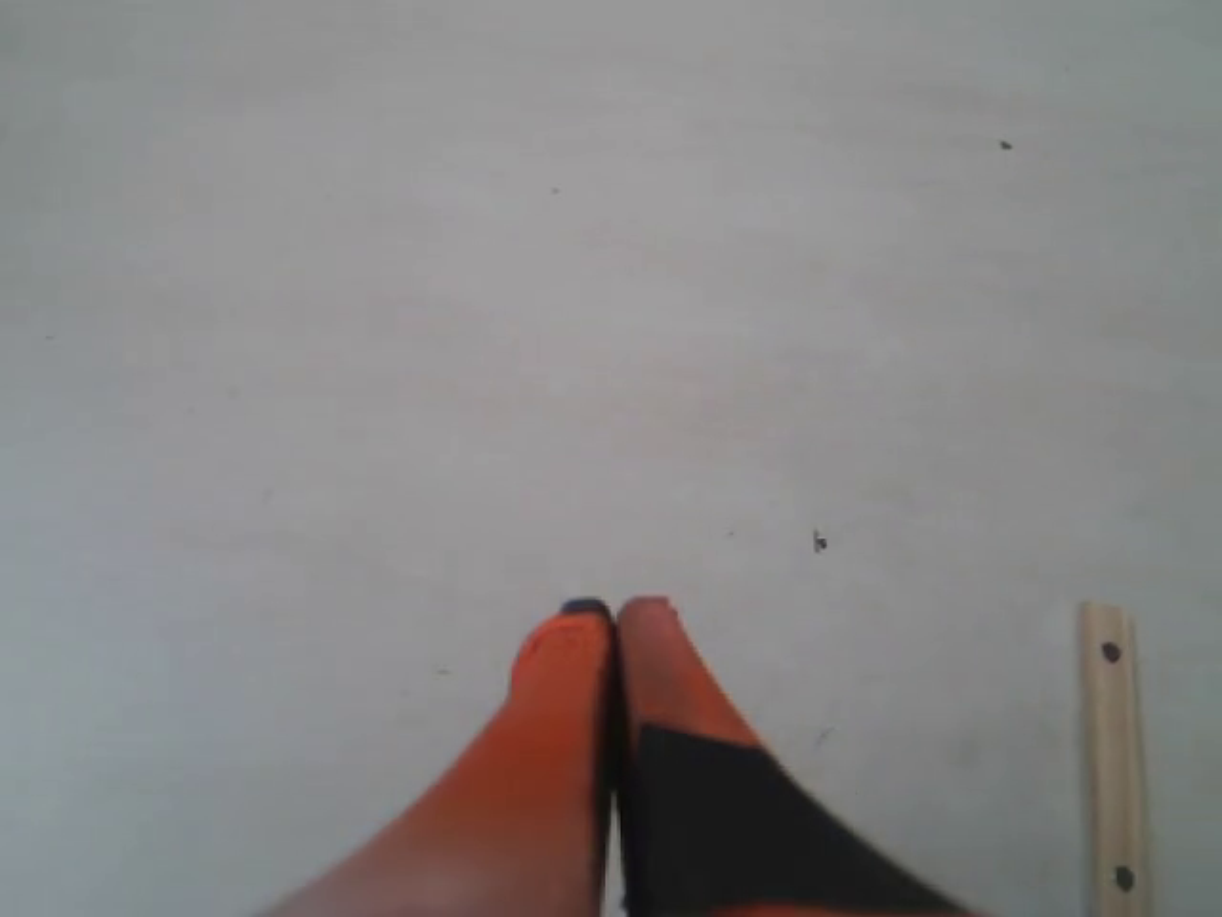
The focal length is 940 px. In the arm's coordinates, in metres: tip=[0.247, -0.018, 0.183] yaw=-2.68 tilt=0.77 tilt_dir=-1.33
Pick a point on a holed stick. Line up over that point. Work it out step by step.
Holed stick: pixel (1114, 753)
Spot straight below the gripper: (484, 750)
Error right in the picture ≈ 0.219 m
Error up in the picture ≈ 0.002 m
Picture right, in the arm's axes = (cos(yaw), sin(yaw)) = (cos(-2.68), sin(-2.68)) = (-0.895, -0.445)
Picture up, in the arm's axes = (-sin(yaw), cos(yaw)) = (0.445, -0.895)
Move = error right · picture right + error up · picture up = 0.219 · (-0.895, -0.445) + 0.002 · (0.445, -0.895) = (-0.195, -0.099) m
New position = tip + move = (0.247, -0.018) + (-0.195, -0.099) = (0.052, -0.117) m
Length of the move = √((-0.195)² + (-0.099)²) = 0.219 m
Lined up before the move (within 0.02 m)? 0.219 ≥ 0.02, so no
